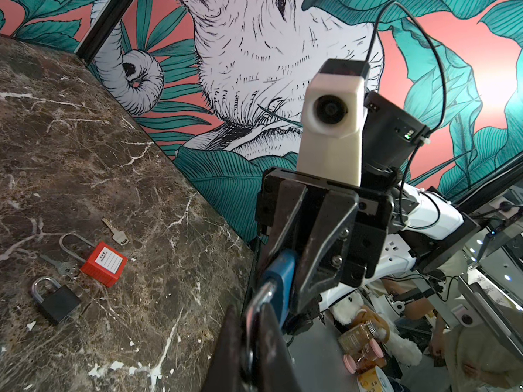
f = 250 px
Viewing the camera frame correctly, on which side of the gripper is the small silver key near (x=119, y=235), left or right?
left
After exchanging the positions of the small silver key near (x=119, y=235) and the small black padlock near (x=62, y=301), would the camera see the small black padlock near (x=62, y=301) as the nearer of the two?
no
Assuming the small black padlock near (x=62, y=301) and the small silver key near (x=119, y=235) were identical in real size, which would cover fewer pixels, the small silver key near (x=119, y=235) or the small black padlock near (x=62, y=301)?
the small silver key
